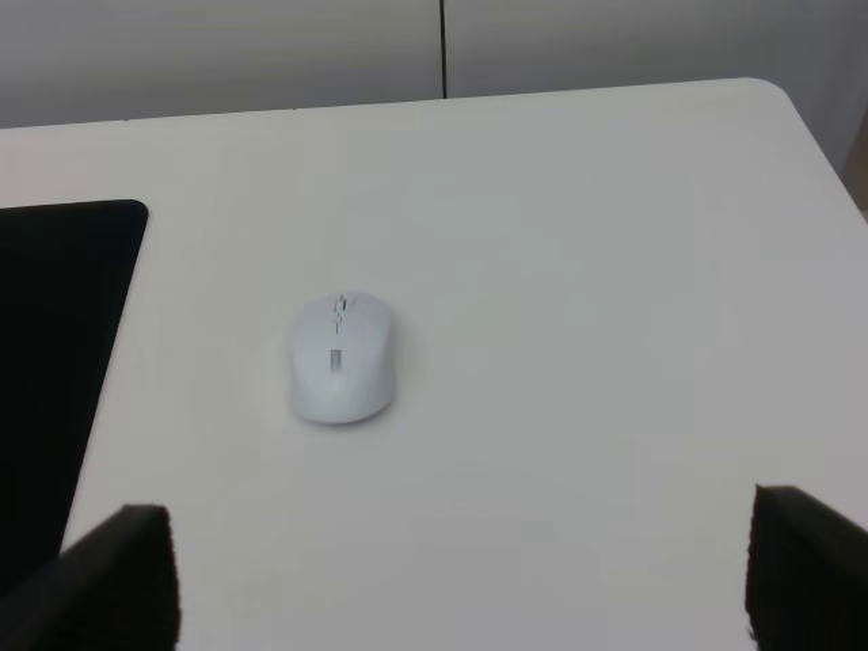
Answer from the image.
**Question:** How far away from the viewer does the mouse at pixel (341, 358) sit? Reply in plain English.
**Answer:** That's 18.3 inches.

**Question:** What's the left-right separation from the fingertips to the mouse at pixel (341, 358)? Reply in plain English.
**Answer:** I'd say 1.8 inches to the left.

